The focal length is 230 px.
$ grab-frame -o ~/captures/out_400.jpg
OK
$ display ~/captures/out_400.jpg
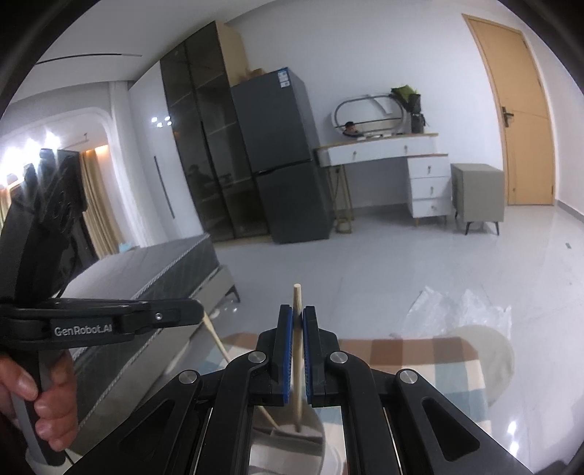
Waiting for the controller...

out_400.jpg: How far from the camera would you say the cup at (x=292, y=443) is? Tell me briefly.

The camera is 16 cm from the cup at (x=292, y=443).

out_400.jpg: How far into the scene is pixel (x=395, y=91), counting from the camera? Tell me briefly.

137 cm from the camera.

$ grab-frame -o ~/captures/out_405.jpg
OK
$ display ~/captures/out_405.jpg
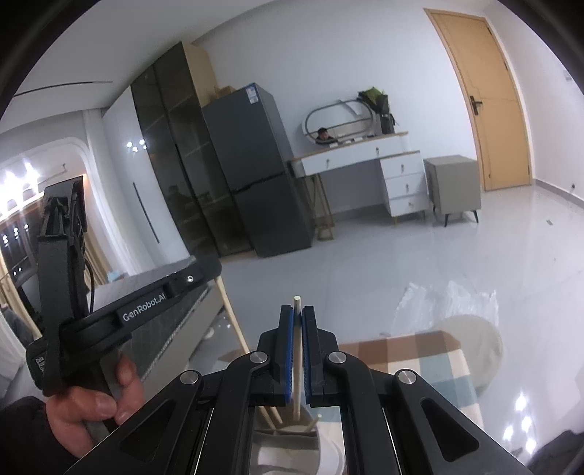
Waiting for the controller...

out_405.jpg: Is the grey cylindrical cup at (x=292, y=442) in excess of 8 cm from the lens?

Yes.

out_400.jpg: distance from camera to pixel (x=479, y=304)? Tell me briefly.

Its depth is about 71 cm.

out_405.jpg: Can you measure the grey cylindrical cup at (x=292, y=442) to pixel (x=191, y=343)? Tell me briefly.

The distance is about 91 cm.

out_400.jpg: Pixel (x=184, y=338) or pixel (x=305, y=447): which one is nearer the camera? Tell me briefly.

Closer: pixel (x=305, y=447)

